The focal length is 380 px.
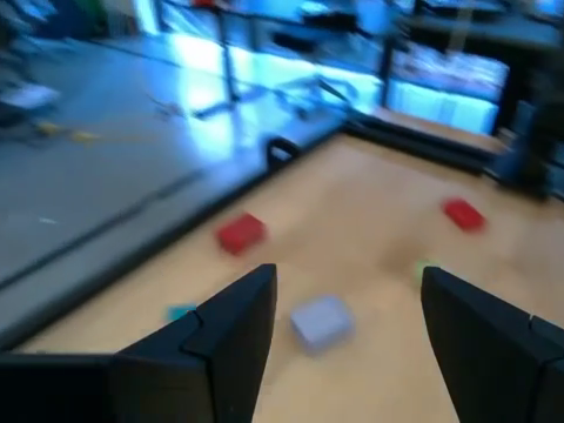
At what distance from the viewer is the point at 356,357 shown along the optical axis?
38.7 centimetres

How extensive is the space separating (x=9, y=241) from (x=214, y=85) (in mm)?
2213

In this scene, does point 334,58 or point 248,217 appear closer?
point 248,217

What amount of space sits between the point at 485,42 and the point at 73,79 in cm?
382.2

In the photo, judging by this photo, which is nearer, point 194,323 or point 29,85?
point 194,323

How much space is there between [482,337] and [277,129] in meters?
2.816

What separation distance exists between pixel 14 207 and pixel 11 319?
0.828m

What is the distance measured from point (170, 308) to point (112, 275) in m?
0.095

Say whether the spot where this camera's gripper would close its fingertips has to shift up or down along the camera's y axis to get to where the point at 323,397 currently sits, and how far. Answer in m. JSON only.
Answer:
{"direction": "down", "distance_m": 0.157}

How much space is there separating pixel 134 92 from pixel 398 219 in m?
3.386

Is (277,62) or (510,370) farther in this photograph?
(277,62)

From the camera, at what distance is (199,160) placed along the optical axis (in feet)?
8.131

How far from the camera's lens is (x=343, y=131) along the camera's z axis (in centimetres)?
79.6

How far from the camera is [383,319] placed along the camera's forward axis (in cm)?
42.3

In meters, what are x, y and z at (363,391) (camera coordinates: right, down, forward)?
(0.079, 0.174, 0.358)

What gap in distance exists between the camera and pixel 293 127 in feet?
9.345

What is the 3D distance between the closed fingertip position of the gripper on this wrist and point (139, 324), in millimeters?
388

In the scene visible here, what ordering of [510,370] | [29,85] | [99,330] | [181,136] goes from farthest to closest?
[29,85] > [181,136] > [99,330] > [510,370]

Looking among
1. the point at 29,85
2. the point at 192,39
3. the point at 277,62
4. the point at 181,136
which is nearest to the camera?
the point at 181,136

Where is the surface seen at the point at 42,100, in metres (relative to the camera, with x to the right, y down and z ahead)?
(-1.765, -0.823, 2.955)

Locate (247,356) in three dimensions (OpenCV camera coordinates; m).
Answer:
(-0.007, 0.030, 0.078)

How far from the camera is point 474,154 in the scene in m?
0.686

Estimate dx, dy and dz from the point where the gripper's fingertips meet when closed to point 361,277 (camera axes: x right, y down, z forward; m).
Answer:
(0.082, 0.064, 0.368)

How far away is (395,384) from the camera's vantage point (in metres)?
0.361

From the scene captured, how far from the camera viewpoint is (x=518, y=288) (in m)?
0.447

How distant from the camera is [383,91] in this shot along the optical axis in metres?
2.270

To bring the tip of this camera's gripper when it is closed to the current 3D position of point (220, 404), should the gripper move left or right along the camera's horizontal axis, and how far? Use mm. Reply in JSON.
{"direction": "left", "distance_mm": 29}
